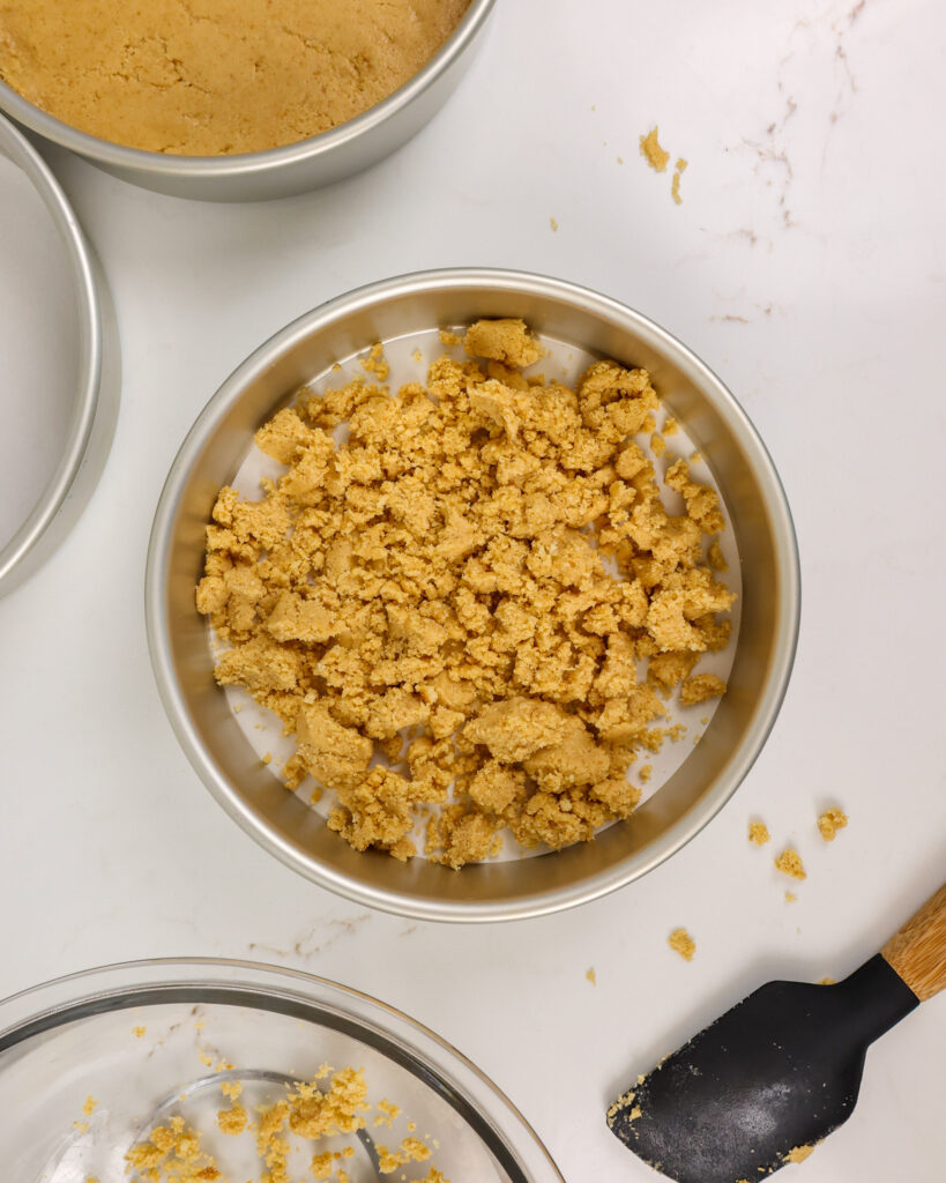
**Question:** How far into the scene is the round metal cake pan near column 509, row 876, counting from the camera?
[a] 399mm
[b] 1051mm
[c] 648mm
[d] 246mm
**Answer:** [a]

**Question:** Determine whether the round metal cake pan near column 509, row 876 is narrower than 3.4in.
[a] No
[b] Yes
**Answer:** [a]

